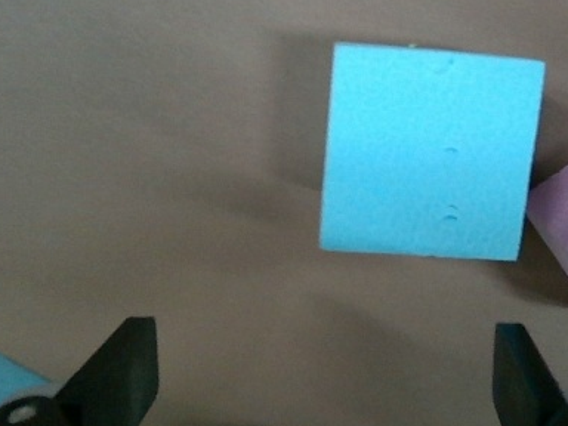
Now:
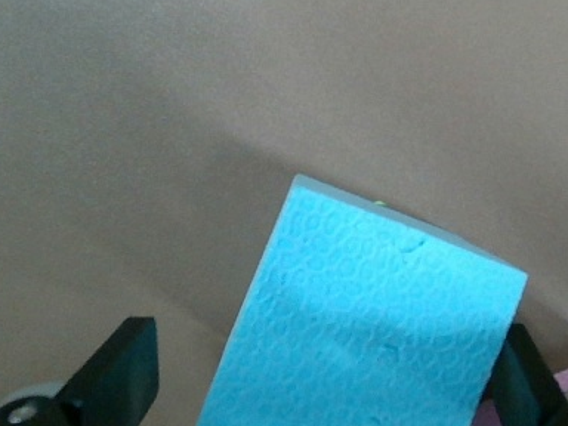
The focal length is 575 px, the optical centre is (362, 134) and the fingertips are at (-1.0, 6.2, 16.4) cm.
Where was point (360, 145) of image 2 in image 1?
[375, 2]
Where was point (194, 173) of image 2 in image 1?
[243, 67]
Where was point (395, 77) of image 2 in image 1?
out of view
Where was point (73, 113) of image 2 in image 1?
[125, 43]
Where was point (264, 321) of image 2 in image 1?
[347, 156]
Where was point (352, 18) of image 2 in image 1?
out of view
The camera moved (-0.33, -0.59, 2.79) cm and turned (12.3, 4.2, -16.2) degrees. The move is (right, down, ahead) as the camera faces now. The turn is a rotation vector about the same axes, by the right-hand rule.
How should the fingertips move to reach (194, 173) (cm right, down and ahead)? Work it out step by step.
In image 1: (243, 67)
Lens distortion: small
Without the rotation = (243, 67) rotated by (-12.3, -4.2, 16.2) degrees = (206, 152)
Shift in y = 152 - 173 = -21 px
Pixels from centre = 152 - 134 = 18 px
Depth = (focal length * move down - pixels from centre * move ahead) / shift = (575 * (-0.59) - 18 * 2.79) / (-21) = (-339.25 - 50.22) / (-21) = -389.47 / (-21) = 18.5 cm
Right of the camera = (x - centre x) * depth / focal length = (194 - 362) * 18.5 / 575 = -5.4 cm
Down from the camera = (y - centre y) * depth / focal length = (173 - 134) * 18.5 / 575 = 1.3 cm
Offset = (right, down, depth) - fingertips = (-5.4, 1.3, 18.5) - (-1.0, 6.2, 16.4) = (-4.4, -4.9, 2.1) cm
Would the fingertips close on that exact spot? no
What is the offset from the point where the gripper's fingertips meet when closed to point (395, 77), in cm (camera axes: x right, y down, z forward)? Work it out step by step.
In image 1: out of view, so can't triangulate
Depth: about 19.1 cm
Right of the camera = (x - centre x) * depth / focal length = (395 - 362) * 19.1 / 575 = 1.1 cm
Down from the camera = (y - centre y) * depth / focal length = (77 - 134) * 19.1 / 575 = -1.9 cm
Offset = (right, down, depth) - fingertips = (1.1, -1.9, 19.1) - (-1.0, 6.2, 16.4) = (2.1, -8.1, 2.7) cm
Would the fingertips close on that exact spot? no
